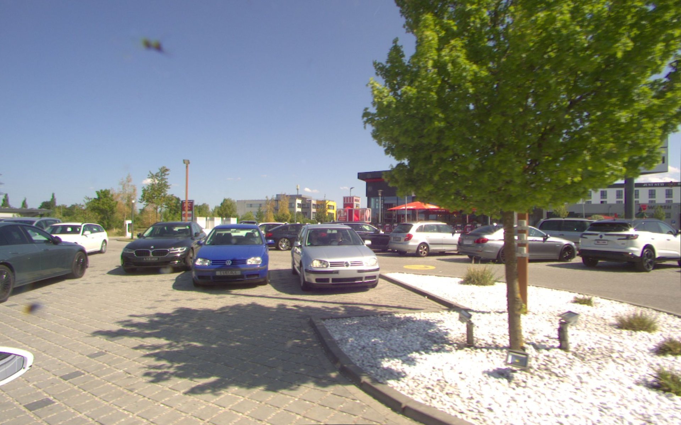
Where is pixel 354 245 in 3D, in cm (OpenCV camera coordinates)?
(31, 60, 804)

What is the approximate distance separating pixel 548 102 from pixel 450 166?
106cm

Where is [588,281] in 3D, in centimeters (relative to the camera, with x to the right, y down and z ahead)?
(646, 156, 909)

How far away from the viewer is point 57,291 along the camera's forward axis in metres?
7.51

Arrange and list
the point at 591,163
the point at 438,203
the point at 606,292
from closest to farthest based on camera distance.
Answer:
1. the point at 591,163
2. the point at 438,203
3. the point at 606,292

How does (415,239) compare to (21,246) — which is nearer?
(21,246)

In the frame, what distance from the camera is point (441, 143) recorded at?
10.2ft

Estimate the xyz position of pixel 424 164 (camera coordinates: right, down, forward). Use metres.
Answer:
(0.75, -0.47, 3.12)

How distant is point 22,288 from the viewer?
7.83 m

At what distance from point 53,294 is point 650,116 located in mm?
9727

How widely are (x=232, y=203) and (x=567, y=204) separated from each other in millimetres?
63453

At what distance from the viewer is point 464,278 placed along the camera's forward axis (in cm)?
880

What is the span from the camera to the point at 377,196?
126 ft

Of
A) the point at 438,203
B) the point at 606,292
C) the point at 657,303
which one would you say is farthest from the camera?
the point at 606,292

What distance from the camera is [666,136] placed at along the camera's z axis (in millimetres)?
2422

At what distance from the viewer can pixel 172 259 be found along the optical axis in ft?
33.1

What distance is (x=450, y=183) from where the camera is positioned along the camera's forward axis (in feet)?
11.9

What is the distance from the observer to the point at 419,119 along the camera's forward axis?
292 cm

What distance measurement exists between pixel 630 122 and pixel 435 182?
154cm

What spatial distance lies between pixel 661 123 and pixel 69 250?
36.5 ft

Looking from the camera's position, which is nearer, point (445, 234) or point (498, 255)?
point (498, 255)

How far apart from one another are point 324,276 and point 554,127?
481 centimetres

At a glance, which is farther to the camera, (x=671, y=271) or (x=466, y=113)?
(x=671, y=271)
